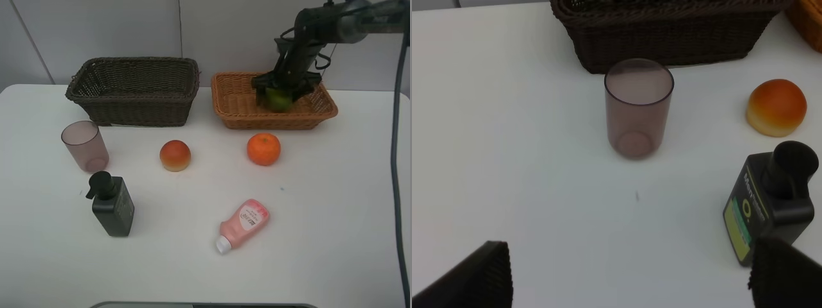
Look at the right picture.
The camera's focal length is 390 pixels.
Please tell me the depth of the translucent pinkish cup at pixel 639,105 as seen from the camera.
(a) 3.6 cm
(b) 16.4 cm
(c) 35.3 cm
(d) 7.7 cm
c

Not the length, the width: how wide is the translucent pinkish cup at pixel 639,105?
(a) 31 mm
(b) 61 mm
b

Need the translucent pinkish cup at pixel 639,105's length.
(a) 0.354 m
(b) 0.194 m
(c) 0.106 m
c

